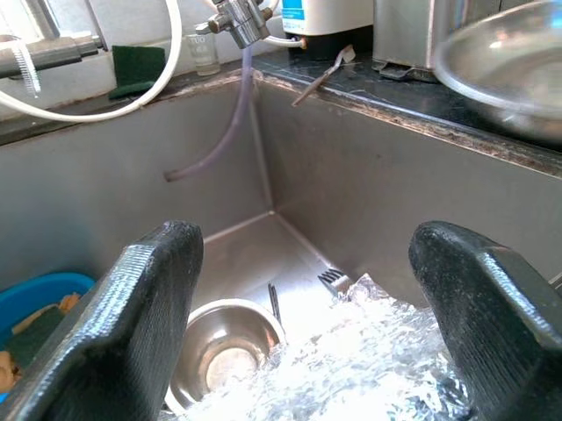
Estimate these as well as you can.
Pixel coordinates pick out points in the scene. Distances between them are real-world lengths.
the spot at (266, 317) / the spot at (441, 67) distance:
0.283 m
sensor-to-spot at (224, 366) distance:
0.379 m
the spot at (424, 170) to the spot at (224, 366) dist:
0.288 m
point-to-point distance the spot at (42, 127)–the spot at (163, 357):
0.409 m
